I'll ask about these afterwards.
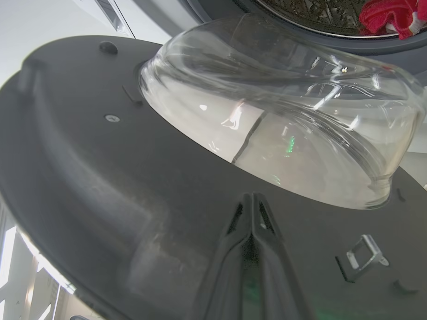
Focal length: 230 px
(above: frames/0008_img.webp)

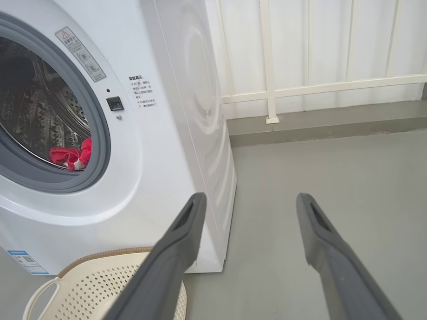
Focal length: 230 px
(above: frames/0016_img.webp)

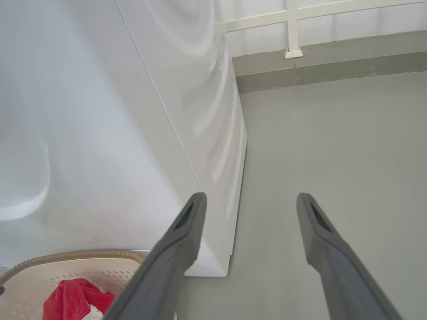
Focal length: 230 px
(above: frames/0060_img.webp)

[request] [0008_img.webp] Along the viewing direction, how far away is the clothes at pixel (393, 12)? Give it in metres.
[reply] 0.287m
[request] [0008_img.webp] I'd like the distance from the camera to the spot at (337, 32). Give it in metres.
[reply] 0.336m
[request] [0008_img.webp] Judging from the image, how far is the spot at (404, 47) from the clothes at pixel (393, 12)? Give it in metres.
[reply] 0.055m
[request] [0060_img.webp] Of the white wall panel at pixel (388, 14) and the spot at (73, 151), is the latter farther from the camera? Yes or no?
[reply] no
